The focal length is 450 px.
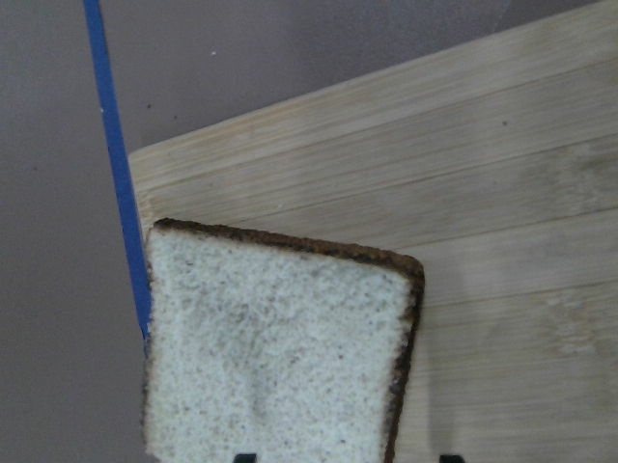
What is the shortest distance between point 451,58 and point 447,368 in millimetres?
113

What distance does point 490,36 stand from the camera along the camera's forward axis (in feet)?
0.504

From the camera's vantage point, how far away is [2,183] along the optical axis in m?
0.248

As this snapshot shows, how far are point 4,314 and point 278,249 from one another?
0.618ft

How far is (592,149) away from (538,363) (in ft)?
0.246

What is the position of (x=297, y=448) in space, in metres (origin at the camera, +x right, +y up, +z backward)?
(-0.005, -0.084, -0.171)

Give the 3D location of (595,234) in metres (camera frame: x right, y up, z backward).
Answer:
(0.094, -0.002, -0.147)

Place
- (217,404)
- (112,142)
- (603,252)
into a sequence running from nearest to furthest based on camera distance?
(603,252) < (217,404) < (112,142)

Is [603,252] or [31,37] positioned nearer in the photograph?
[603,252]

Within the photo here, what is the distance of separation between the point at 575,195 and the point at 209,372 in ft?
0.488

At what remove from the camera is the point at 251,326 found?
17.1 centimetres

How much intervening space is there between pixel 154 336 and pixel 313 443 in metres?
0.076

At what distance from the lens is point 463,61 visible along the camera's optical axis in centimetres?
15.6

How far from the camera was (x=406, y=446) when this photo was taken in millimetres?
173

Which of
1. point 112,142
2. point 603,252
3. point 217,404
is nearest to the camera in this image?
point 603,252

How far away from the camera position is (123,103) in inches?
8.57

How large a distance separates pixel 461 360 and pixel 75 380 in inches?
7.76

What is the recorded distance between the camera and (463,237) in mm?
160

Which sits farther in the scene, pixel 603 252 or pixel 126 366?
pixel 126 366

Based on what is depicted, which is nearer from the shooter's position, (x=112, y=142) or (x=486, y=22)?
(x=486, y=22)

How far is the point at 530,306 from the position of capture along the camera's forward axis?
15.6 cm

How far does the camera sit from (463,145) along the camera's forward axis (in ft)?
0.518

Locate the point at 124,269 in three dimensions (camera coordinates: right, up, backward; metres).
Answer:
(-0.093, -0.020, -0.223)
